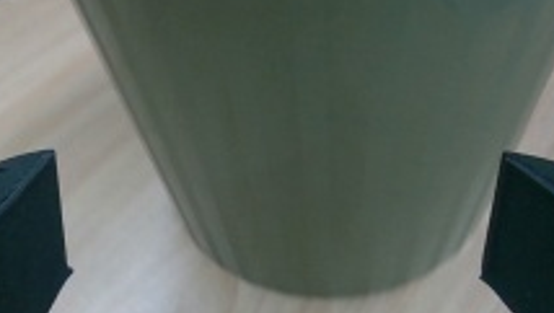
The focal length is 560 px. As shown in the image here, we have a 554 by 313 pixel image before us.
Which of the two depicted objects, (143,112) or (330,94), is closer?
(330,94)

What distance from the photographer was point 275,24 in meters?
0.14

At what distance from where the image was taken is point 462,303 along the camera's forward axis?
24.3cm

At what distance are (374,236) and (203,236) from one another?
79mm

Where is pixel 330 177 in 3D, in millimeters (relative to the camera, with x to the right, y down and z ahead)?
(17, 7, 183)

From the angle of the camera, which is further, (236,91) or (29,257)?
(236,91)

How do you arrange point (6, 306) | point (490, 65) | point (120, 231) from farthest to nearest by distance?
point (120, 231), point (490, 65), point (6, 306)

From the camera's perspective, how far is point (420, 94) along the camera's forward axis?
0.521 feet

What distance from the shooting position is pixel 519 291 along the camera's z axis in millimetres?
96

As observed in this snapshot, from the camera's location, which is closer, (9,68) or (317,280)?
(317,280)

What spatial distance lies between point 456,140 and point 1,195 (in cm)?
14.2

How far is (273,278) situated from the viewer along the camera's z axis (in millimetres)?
243

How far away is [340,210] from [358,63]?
0.07 metres

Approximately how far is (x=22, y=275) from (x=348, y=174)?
12.0cm

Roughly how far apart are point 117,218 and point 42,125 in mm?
101

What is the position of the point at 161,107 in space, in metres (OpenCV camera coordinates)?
(-0.037, -0.016, 0.176)

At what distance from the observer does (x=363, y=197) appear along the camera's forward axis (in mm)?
193

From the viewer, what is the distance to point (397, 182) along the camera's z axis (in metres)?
0.19

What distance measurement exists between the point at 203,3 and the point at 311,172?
68 millimetres

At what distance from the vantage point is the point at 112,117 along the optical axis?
1.132 ft

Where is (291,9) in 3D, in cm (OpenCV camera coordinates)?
(0.3, -3.4, 13.3)

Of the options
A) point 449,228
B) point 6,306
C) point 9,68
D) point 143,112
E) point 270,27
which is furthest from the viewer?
point 9,68

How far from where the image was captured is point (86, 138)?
33.4 cm
